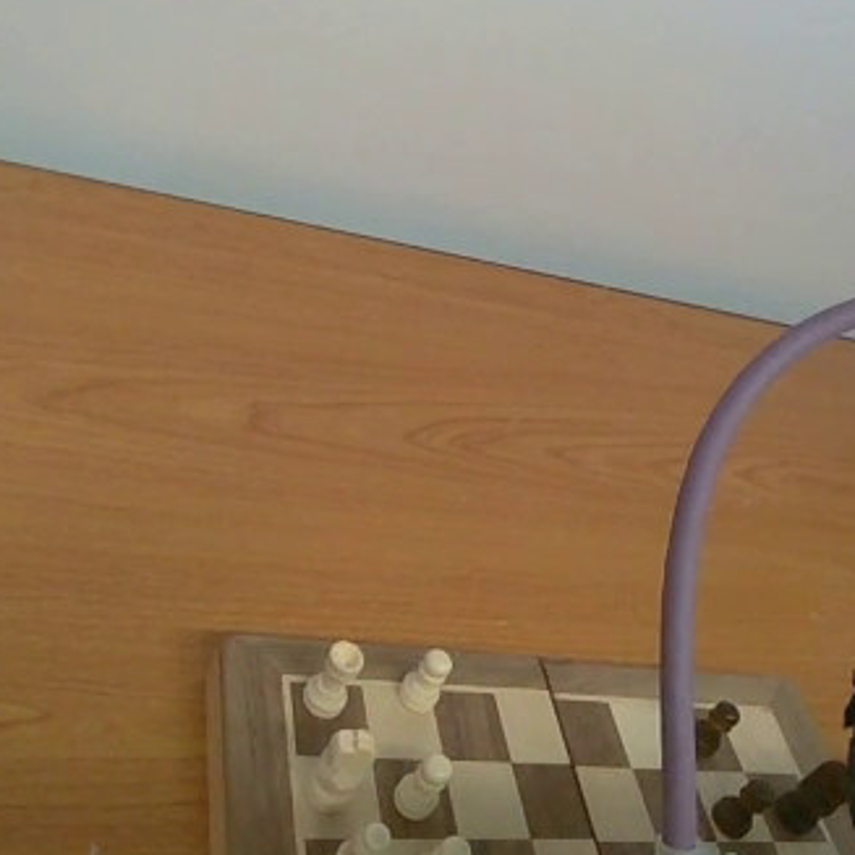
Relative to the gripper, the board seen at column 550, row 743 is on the right.
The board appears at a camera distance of 42.0 cm.
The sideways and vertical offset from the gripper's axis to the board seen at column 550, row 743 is 6.0 cm to the right and 25.4 cm down.
